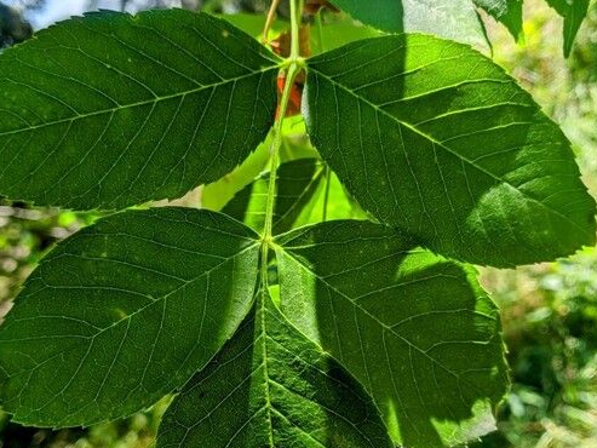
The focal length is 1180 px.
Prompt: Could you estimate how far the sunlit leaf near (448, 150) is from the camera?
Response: 300 millimeters

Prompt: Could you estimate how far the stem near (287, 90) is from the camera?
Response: 337 millimeters

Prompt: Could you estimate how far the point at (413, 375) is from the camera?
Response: 316 millimeters

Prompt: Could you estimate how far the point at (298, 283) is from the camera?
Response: 324 millimeters

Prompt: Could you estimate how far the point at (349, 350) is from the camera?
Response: 315 millimeters

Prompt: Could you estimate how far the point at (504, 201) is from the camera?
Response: 296 millimeters

